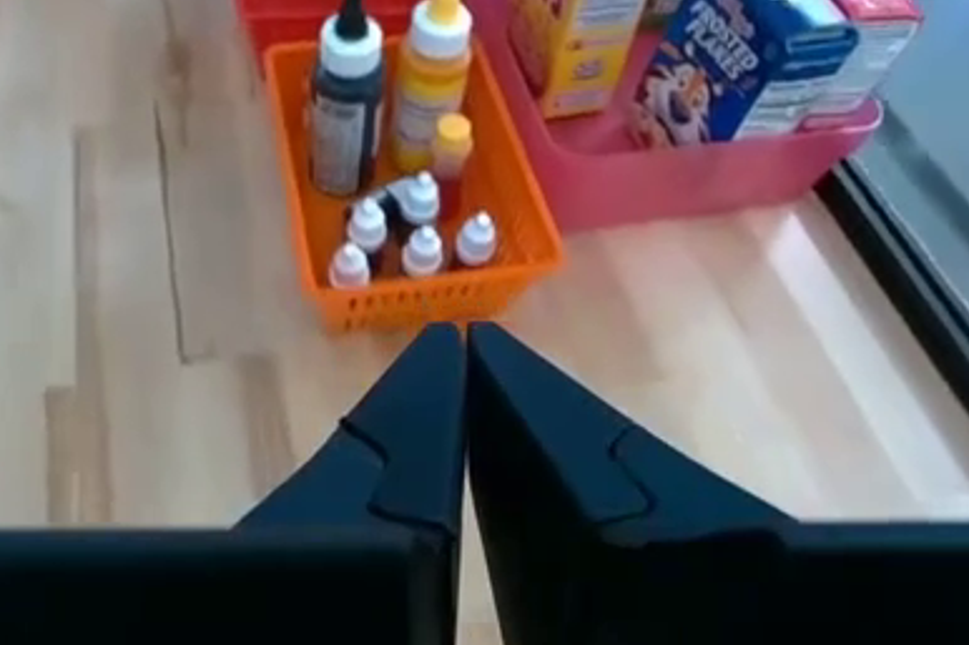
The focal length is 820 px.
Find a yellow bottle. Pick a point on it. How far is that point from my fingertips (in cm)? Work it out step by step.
Where the fingertips would meet: at (479, 367), depth: about 10.9 cm
Yellow bottle: at (438, 53), depth: about 37.5 cm
Ahead = object depth - fingertip depth = 37.5 - 10.9 = 26.6 cm
Right of the fingertips: about 0.7 cm
Down from the fingertips: about -9.9 cm
Distance = sqrt(ahead^2 + right^2 + down^2) = sqrt(26.6^2 + 0.7^2 + (-9.9)^2) = 28.4 cm
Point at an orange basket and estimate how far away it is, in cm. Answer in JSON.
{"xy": [460, 294], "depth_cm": 35.7}
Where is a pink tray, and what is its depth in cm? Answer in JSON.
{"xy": [611, 181], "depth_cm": 40.0}
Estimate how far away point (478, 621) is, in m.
0.315
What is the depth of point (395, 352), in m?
0.380
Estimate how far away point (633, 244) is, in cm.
43.2
